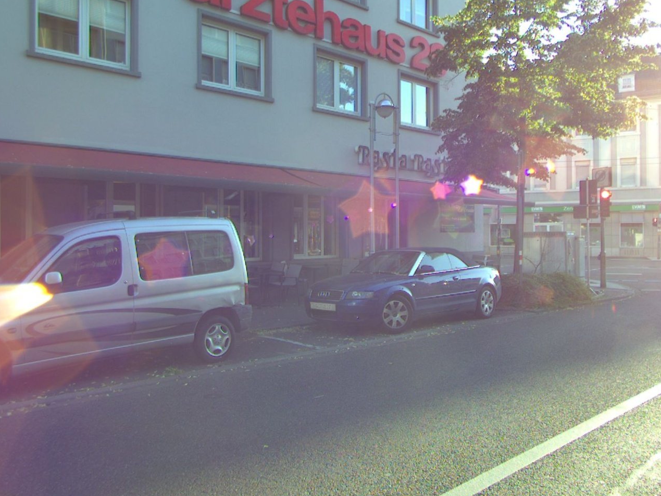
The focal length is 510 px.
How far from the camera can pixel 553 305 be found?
11.9 m

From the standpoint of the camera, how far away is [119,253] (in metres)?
5.51

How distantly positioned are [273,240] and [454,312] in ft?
14.9

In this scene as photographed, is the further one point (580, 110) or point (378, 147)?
point (378, 147)

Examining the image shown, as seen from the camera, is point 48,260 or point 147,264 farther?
point 147,264

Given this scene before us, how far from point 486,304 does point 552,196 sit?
112 feet

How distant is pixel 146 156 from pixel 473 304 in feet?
22.6

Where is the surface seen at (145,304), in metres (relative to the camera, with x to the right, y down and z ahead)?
(-2.09, 0.61, 5.66)

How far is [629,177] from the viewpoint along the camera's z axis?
39.3m

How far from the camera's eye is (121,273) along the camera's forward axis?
18.0 feet

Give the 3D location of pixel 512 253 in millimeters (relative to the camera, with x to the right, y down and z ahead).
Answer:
(4638, 137, 13586)

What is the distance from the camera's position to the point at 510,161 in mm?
14231

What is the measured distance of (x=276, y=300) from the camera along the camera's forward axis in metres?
11.4

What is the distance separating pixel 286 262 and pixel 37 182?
5336 mm

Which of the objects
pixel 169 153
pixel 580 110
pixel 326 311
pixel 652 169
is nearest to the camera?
pixel 326 311

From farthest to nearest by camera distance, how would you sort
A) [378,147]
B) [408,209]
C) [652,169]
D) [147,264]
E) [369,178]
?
[652,169] > [408,209] > [378,147] > [369,178] > [147,264]

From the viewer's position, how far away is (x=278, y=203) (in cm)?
1257

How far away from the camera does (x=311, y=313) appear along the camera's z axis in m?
8.56

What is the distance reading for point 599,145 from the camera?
39702 mm

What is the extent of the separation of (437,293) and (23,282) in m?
6.61

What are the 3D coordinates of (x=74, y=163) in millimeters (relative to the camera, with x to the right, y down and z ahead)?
(-3925, -1230, 7549)

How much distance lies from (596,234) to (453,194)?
30.6m

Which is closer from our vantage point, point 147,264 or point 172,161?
point 147,264
